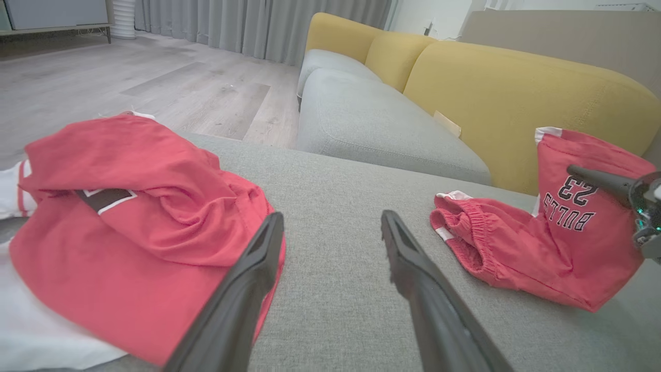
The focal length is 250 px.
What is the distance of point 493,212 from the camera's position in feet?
0.963

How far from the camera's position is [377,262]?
249mm

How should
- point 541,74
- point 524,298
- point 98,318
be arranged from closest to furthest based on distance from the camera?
point 98,318 → point 524,298 → point 541,74

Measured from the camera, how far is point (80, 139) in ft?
0.595

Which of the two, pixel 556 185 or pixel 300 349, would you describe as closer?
pixel 300 349

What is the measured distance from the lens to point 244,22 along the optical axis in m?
3.103

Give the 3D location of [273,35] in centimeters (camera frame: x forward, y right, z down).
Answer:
(321.4, -74.4, -209.4)

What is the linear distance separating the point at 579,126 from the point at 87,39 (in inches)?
133.96

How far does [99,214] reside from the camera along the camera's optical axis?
171 millimetres

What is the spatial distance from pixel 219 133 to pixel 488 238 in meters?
1.256

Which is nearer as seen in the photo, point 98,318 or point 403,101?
point 98,318

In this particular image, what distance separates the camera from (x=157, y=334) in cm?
14.9

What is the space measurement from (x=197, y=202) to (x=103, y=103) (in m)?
1.486

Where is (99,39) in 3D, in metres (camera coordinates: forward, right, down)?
(2.198, -2.145, -1.466)

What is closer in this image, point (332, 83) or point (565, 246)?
point (565, 246)

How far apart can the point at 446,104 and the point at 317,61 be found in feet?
3.418

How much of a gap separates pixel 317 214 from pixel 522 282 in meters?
0.223

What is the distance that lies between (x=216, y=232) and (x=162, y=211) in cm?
4.3

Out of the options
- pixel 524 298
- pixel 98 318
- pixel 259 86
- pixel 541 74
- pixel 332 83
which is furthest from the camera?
pixel 259 86

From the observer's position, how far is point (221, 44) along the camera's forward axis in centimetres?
319.6

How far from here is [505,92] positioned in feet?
2.671

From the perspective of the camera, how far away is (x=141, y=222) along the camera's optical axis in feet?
0.586

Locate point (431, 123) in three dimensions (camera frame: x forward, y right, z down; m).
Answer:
(0.921, 0.370, -0.270)
